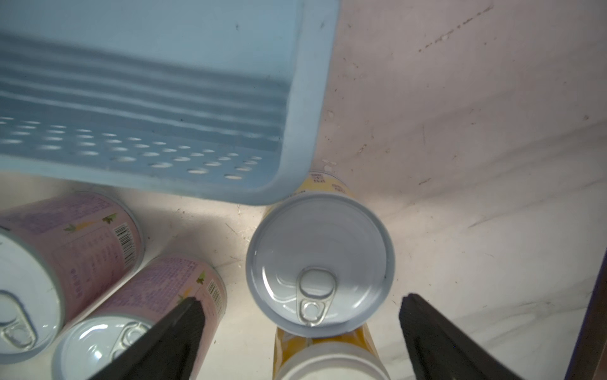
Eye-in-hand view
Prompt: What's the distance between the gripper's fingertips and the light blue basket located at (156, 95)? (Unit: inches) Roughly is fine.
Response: 6 in.

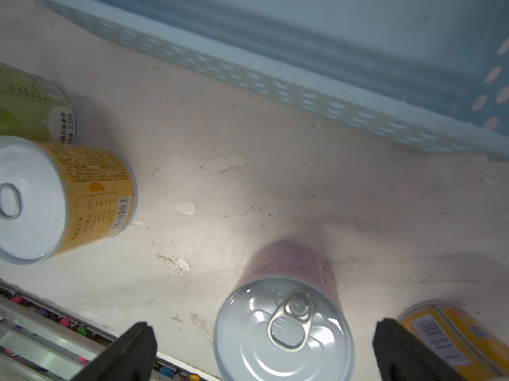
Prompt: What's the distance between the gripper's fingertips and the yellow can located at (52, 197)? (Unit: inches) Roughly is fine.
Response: 6 in.

